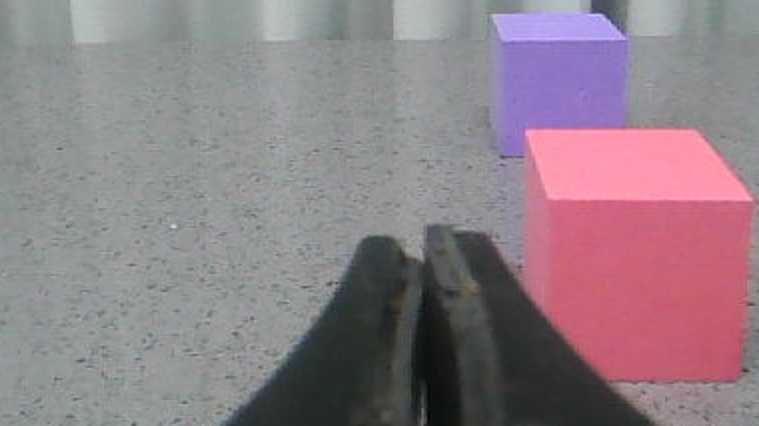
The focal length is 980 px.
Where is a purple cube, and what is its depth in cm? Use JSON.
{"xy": [558, 83], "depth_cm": 48.0}
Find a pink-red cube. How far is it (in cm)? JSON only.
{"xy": [638, 255], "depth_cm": 29.2}
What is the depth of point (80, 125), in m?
0.542
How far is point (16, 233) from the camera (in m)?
0.407
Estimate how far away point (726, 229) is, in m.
0.289
